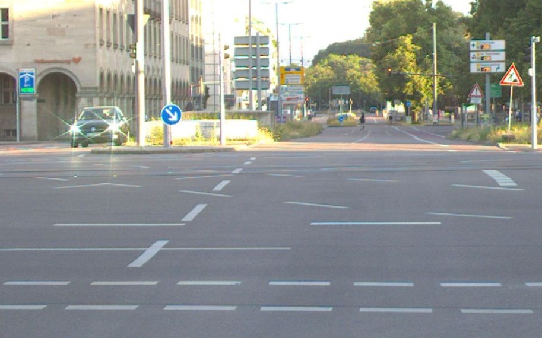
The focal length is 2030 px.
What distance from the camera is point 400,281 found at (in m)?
16.7

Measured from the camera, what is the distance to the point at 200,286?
16.3 m

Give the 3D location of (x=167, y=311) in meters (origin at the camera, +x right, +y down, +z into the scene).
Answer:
(-0.74, 1.01, 14.60)

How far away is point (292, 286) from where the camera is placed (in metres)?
16.3

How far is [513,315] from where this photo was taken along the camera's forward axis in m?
14.4

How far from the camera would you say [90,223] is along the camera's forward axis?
2339cm

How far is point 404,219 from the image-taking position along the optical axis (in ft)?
77.6

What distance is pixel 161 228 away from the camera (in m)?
22.5

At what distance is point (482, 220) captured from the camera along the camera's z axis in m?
23.3

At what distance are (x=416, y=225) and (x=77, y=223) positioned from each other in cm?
391

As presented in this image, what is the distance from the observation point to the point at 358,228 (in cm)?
2230

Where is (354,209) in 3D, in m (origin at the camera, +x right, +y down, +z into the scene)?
(1.04, 0.50, 25.40)

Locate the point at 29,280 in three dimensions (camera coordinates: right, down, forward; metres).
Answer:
(-1.98, 0.91, 16.83)
